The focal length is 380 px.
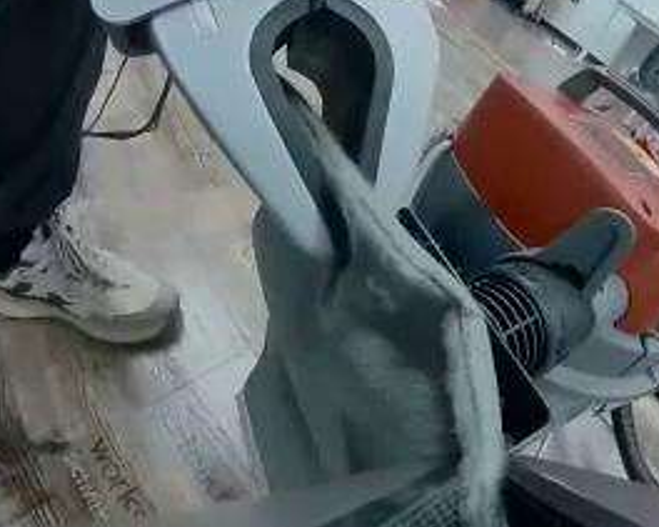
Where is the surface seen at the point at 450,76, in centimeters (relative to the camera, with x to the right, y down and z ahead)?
(44.4, -77.5, 140.8)

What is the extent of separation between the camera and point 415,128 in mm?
145

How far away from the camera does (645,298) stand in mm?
181

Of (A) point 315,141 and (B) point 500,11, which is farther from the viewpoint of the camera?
(B) point 500,11

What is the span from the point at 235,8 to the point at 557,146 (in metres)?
0.18

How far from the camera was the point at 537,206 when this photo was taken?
195 mm

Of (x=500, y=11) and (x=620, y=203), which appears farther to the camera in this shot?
(x=500, y=11)

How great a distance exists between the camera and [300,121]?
13.5cm

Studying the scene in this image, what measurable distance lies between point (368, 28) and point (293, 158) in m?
0.06

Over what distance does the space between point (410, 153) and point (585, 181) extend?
0.363 feet

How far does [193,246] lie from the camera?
63.0 centimetres

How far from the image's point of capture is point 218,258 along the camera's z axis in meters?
0.63

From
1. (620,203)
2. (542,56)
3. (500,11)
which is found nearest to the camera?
(620,203)

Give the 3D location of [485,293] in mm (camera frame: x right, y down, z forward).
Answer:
(70, 14, 162)

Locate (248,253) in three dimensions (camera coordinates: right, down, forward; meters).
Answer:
(-0.130, -0.016, 0.643)

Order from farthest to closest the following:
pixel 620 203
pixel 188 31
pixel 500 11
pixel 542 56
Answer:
pixel 500 11
pixel 542 56
pixel 620 203
pixel 188 31

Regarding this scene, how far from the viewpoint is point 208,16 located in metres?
0.12

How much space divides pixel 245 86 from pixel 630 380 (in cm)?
31.0

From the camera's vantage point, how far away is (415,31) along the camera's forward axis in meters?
0.14

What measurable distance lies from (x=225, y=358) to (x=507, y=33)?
9.960 ft

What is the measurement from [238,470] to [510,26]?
3.63 metres

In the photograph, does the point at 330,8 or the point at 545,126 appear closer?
the point at 330,8

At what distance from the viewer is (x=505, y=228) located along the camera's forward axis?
210 mm
